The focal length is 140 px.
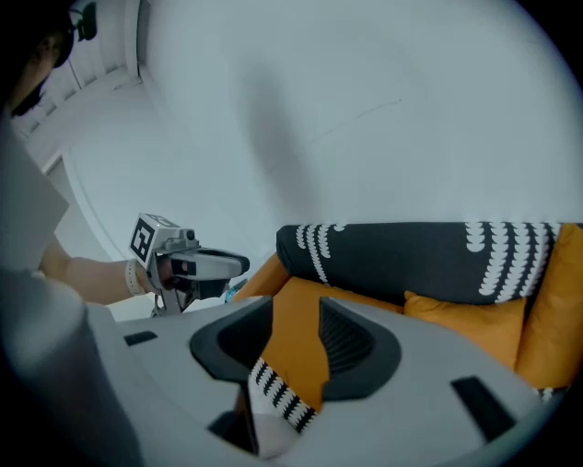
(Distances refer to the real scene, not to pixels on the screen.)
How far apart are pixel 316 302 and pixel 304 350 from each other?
6.83 inches

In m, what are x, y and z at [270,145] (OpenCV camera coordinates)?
(-0.080, -0.320, 0.460)

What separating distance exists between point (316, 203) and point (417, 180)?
0.33 metres

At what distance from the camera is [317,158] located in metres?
0.39

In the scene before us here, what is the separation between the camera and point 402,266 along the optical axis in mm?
324

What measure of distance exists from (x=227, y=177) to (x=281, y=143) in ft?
1.73

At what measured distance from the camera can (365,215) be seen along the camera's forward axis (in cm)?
40.2

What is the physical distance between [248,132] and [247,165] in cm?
16.7

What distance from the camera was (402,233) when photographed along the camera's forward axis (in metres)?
0.31

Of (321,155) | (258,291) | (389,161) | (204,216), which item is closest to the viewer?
(389,161)

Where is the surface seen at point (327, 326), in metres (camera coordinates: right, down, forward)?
(0.027, 0.072, 0.094)

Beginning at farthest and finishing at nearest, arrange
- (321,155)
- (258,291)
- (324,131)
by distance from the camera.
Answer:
(258,291)
(321,155)
(324,131)

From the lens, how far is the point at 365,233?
0.40 m

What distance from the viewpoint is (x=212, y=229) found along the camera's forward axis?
3.722 ft

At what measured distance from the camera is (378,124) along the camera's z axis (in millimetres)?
226

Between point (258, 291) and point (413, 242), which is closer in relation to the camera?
point (413, 242)

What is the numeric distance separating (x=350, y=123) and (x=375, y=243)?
0.33 metres

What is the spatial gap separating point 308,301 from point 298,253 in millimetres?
236

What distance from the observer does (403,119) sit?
0.603 feet

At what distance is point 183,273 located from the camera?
156 millimetres

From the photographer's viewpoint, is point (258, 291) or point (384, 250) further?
point (258, 291)

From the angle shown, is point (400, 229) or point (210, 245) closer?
point (400, 229)

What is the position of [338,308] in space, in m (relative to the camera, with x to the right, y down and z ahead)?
(0.032, 0.052, 0.087)
